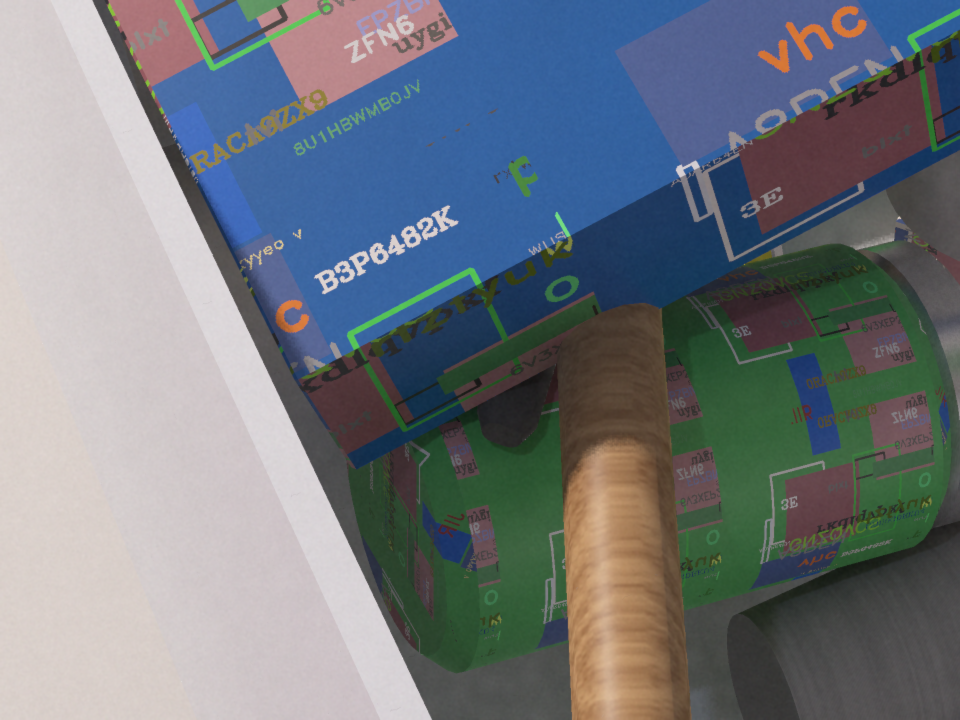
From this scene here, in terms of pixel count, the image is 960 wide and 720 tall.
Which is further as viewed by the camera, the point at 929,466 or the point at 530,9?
the point at 929,466

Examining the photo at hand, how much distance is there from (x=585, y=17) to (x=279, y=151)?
75 millimetres

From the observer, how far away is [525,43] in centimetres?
72.6

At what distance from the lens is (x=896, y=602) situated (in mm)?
819

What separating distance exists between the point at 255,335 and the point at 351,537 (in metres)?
0.086

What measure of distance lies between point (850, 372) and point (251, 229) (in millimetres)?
160

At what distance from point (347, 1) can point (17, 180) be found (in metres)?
0.211

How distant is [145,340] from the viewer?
76.5cm

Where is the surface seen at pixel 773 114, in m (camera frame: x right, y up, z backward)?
(0.064, 0.054, -0.707)

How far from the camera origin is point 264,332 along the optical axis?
97.9cm

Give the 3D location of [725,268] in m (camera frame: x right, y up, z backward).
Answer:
(0.057, 0.021, -0.752)

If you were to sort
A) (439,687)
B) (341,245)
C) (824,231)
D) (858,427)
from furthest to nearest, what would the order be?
(824,231) > (439,687) > (858,427) > (341,245)

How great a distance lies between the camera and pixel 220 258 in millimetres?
1001

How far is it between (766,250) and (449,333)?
0.084m

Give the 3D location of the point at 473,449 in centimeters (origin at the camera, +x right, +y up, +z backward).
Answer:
(-0.2, -2.1, -76.0)

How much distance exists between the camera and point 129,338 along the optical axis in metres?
0.791

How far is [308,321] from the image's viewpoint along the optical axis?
2.329ft

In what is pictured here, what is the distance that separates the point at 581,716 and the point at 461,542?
0.319ft

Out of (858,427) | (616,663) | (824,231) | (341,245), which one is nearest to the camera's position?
(616,663)

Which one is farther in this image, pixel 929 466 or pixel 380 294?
pixel 929 466

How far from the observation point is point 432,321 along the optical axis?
0.710 m

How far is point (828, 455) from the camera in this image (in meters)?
0.786
